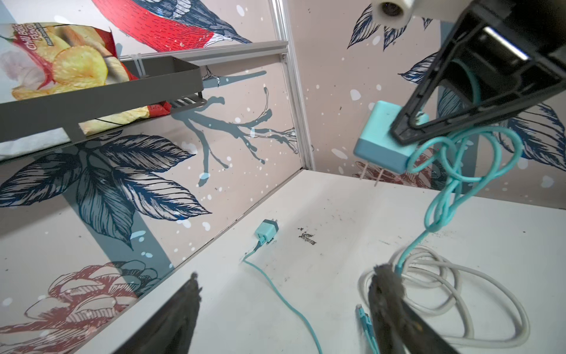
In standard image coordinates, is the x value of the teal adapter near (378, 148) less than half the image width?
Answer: No
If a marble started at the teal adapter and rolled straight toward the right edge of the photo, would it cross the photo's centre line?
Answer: No
